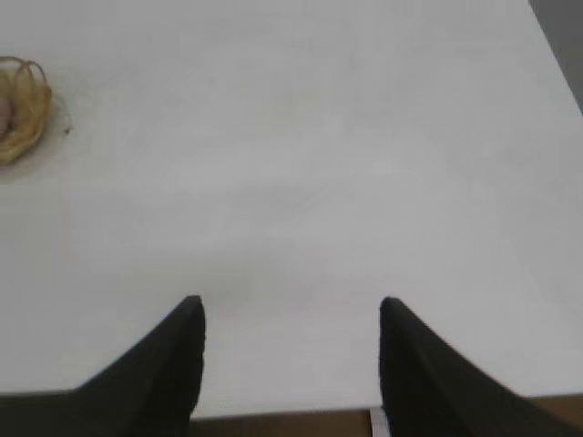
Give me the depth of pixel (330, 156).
40.3 centimeters

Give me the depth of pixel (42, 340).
32.8 centimeters

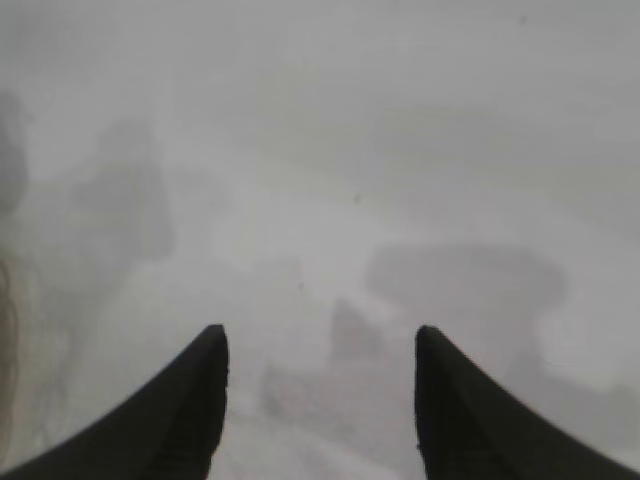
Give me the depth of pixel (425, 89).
28.1 centimeters

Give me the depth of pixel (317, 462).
25.8 centimeters

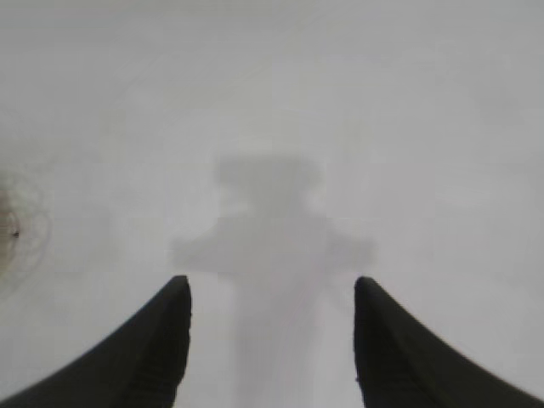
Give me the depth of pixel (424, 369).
7.8 centimeters

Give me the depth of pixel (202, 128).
38.2 centimeters

